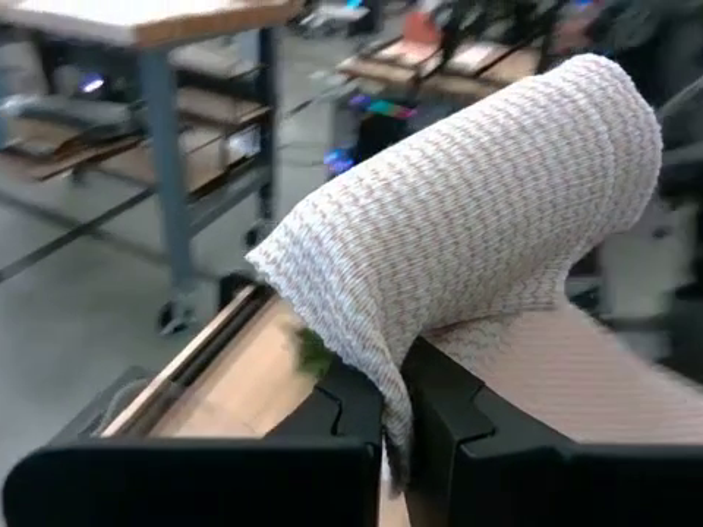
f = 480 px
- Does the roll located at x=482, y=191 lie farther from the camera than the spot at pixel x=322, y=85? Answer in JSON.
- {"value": false}
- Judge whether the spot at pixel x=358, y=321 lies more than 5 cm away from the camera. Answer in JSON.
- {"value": true}
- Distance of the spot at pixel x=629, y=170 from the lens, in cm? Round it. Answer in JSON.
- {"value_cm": 10}
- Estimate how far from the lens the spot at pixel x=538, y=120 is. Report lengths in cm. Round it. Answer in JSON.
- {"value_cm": 10}
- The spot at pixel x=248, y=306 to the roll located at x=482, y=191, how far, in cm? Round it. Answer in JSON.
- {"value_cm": 59}
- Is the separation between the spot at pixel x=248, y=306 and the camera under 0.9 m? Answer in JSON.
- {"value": true}
